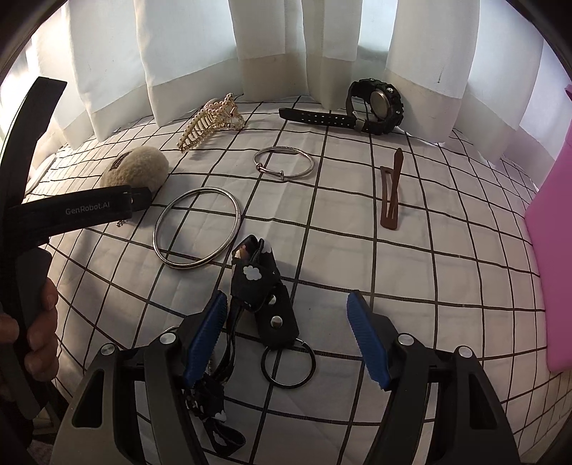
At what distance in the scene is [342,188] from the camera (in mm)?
164

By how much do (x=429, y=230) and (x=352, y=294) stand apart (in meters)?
0.089

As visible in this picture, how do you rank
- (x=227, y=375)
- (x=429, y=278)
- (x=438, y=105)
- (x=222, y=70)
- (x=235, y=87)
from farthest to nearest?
(x=235, y=87) > (x=222, y=70) > (x=438, y=105) > (x=429, y=278) > (x=227, y=375)

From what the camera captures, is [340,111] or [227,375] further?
[340,111]

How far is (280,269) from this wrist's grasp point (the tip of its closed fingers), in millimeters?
22

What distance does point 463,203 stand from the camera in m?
0.156

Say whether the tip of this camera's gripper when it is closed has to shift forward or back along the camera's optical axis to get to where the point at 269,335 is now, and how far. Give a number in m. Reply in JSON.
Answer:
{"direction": "back", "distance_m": 0.022}

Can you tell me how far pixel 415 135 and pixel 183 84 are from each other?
0.301 m

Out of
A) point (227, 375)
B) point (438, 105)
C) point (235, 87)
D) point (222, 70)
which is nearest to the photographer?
point (227, 375)

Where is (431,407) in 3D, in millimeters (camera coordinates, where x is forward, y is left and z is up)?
(82, -86, -97)

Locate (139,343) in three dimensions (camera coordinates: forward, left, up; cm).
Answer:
(10.9, 9.6, -6.4)

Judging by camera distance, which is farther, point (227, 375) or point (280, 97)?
point (280, 97)

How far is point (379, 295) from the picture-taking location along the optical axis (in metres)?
0.121

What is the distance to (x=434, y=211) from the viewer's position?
0.151 metres

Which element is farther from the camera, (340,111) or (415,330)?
(340,111)

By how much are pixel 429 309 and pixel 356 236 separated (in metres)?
0.070

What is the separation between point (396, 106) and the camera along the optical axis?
17.5 cm

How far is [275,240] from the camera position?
0.143 meters

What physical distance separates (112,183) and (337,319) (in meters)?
0.194

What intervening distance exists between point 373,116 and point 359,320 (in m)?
0.249

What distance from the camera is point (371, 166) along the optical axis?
17.8 cm

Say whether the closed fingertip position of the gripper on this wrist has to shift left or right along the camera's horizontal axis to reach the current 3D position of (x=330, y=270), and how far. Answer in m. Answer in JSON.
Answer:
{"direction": "right", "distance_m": 0.025}

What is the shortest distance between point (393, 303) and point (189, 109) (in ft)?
1.116

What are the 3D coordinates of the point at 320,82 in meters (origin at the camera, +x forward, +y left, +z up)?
(0.210, -0.040, 0.194)

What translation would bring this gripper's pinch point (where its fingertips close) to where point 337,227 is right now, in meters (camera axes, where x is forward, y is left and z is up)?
(0.017, -0.033, 0.048)

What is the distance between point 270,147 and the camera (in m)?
0.191

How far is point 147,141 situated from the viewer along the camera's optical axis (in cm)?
23.0
